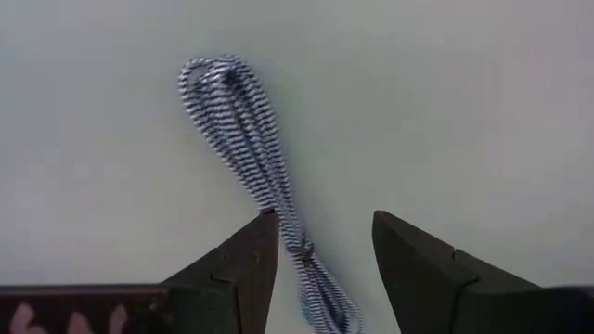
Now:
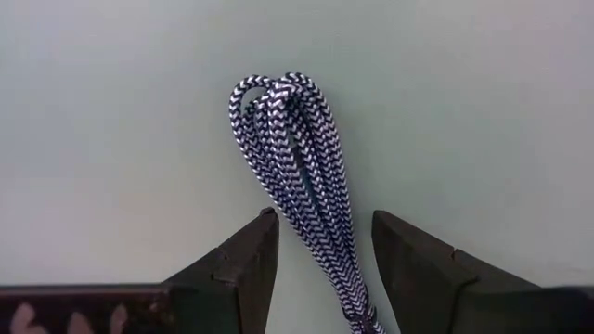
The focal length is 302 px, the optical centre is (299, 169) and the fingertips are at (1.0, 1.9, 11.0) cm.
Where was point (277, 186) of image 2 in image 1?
[227, 151]
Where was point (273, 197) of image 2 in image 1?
[228, 164]
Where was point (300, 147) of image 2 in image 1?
[239, 114]
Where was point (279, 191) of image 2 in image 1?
[230, 156]
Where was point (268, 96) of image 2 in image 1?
[210, 73]
